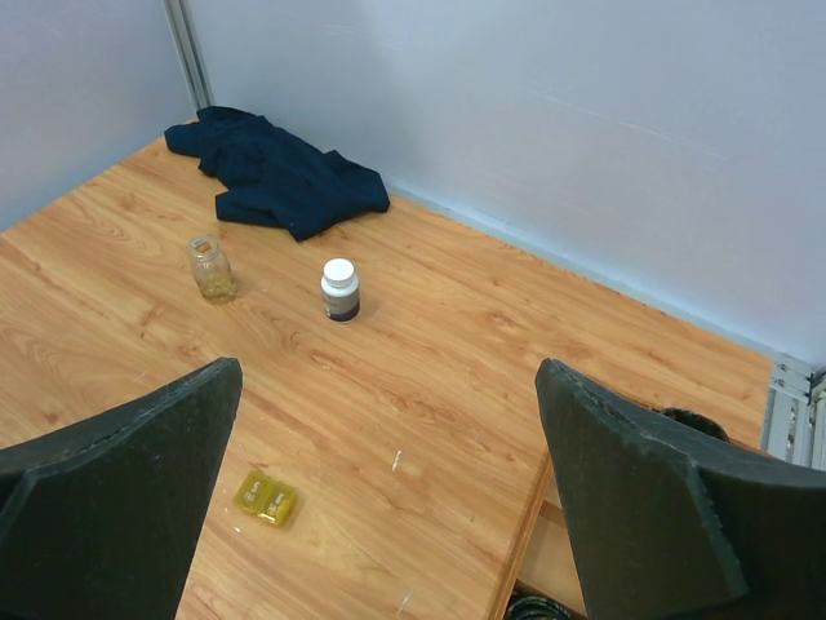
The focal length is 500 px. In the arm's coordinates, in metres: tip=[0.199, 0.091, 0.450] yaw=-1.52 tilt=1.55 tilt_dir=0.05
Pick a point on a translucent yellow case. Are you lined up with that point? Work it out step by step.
Translucent yellow case: at (262, 496)
Going straight down, the gripper lands at: (375, 610)
Gap right in the image: about -0.125 m
Gap up in the image: about 0.100 m
Image right, in the arm's axes = (cos(yaw), sin(yaw)) = (cos(-1.52), sin(-1.52)) = (0.051, -0.999)
Image up, in the arm's axes = (-sin(yaw), cos(yaw)) = (0.999, 0.051)
Move = gap right * image right + gap up * image up = -0.125 * (0.051, -0.999) + 0.100 * (0.999, 0.051) = (0.094, 0.130) m
New position = tip + move = (0.199, 0.091) + (0.094, 0.130) = (0.293, 0.221) m
Length of the move = sqrt(0.094^2 + 0.130^2) = 0.160 m
Lined up (within 0.02 m)? 0.160 >= 0.02, so no
